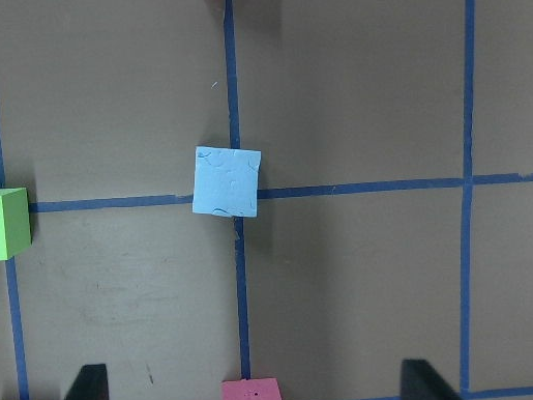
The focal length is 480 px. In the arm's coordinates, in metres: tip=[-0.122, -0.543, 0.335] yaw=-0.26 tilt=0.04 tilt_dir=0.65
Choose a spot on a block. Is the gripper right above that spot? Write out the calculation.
Block: pixel (226, 172)
Going straight down, the gripper lands at: (220, 229)
Gap right in the image: about 0.004 m
Gap up in the image: about 0.061 m
Image right, in the arm's axes = (cos(yaw), sin(yaw)) = (cos(-0.26), sin(-0.26)) = (0.966, -0.257)
Image up, in the arm's axes = (-sin(yaw), cos(yaw)) = (0.257, 0.966)
Move = gap right * image right + gap up * image up = 0.004 * (0.966, -0.257) + 0.061 * (0.257, 0.966) = (0.020, 0.058) m
Target = tip + move = (-0.122, -0.543) + (0.020, 0.058) = (-0.102, -0.485) m
Distance to move = sqrt(0.020^2 + 0.058^2) = 0.061 m
Lined up (within 0.02 m)? 0.061 >= 0.02, so no
